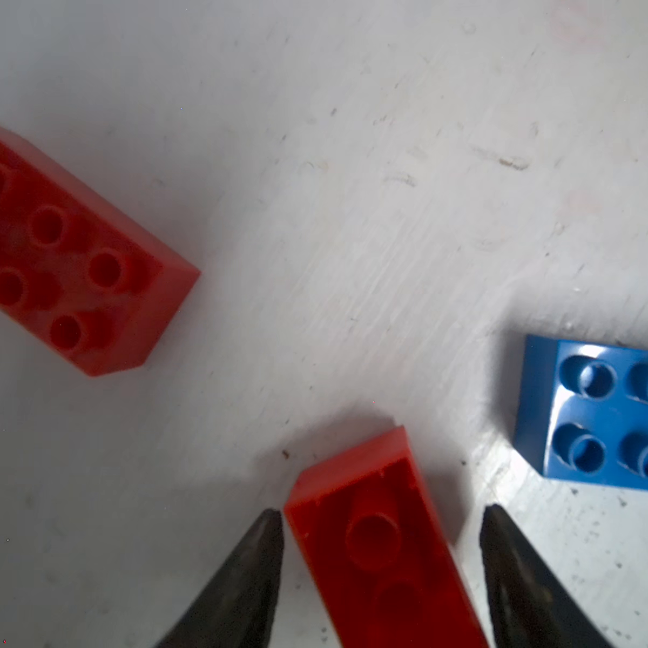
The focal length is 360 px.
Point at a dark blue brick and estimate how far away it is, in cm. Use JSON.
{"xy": [641, 418], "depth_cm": 8.7}
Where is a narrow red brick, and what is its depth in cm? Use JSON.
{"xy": [365, 539], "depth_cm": 8.9}
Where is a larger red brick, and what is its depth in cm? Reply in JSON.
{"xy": [30, 242], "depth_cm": 8.6}
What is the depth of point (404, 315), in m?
0.106
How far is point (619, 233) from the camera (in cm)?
10.5
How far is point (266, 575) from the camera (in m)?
0.085
